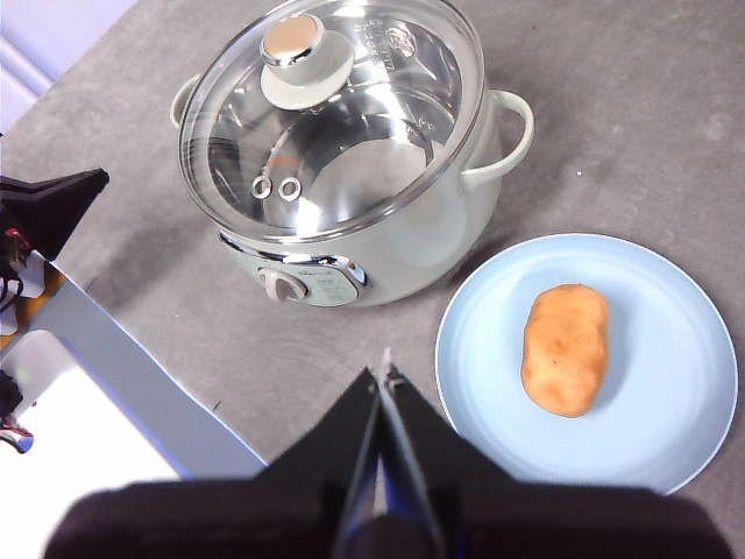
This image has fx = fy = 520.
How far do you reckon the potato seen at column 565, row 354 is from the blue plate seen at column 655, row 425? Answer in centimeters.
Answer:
8.5
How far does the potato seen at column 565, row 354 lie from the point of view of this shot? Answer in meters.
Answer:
0.346
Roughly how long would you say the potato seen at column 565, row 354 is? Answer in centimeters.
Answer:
9.0
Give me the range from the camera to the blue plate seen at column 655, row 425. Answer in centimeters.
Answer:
36.1
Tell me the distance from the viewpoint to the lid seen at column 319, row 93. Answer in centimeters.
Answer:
35.8
